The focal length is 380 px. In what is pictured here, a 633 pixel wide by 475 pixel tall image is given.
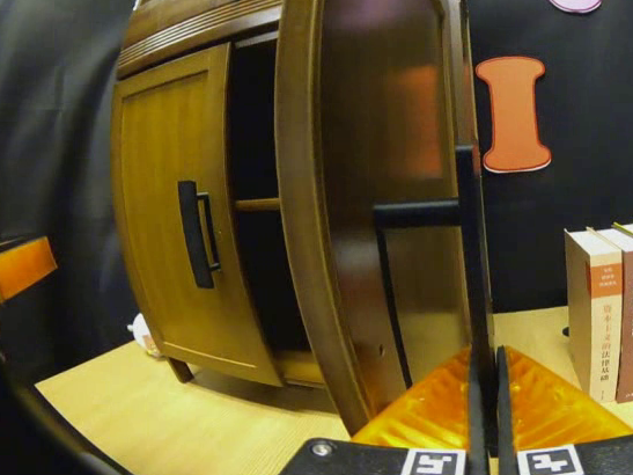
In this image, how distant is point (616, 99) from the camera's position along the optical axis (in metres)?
0.618

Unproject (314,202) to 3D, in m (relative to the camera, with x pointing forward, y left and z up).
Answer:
(0.107, 0.001, 0.011)

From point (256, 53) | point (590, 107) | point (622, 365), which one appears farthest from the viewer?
point (590, 107)

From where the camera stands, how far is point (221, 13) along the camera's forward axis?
1.462 feet

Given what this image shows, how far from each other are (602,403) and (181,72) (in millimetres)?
833

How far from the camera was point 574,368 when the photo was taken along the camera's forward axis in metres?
0.508

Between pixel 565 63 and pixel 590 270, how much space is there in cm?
69.3

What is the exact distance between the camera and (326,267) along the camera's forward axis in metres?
0.111

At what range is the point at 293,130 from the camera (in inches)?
4.13

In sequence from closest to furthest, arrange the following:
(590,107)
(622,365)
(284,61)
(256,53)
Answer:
(284,61), (622,365), (256,53), (590,107)

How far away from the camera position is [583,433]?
0.065 metres

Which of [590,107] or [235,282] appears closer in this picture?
[235,282]

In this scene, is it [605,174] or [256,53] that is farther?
[605,174]

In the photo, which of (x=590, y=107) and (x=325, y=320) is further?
(x=590, y=107)

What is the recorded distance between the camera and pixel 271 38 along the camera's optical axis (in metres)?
0.431

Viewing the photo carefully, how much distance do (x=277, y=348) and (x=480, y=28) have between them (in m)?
0.953

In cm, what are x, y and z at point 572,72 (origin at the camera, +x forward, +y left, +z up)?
(66.0, -60.2, 46.4)

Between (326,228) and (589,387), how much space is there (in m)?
0.525

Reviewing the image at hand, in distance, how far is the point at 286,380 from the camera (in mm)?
563

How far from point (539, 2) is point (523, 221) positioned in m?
0.685

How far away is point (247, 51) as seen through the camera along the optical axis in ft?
1.526

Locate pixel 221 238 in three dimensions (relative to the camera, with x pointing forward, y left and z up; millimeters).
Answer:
(507, 135, -6)

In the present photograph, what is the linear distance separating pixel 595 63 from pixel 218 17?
0.876 meters
